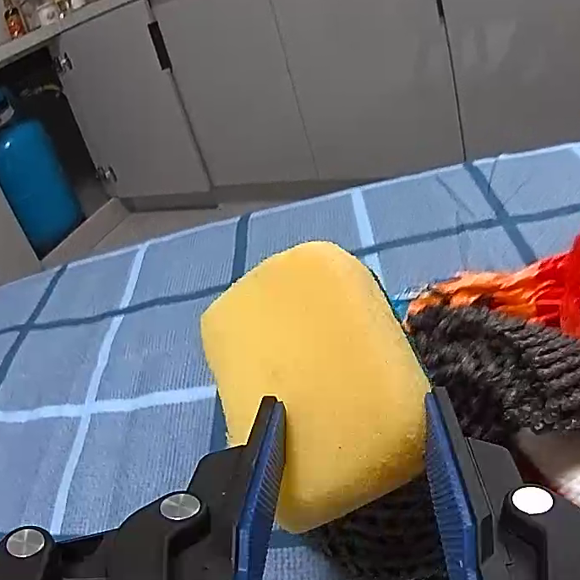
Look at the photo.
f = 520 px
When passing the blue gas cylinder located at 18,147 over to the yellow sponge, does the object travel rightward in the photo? yes
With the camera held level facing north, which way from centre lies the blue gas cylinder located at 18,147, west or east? west
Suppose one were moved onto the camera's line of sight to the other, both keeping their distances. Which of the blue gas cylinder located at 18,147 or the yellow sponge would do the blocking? the yellow sponge
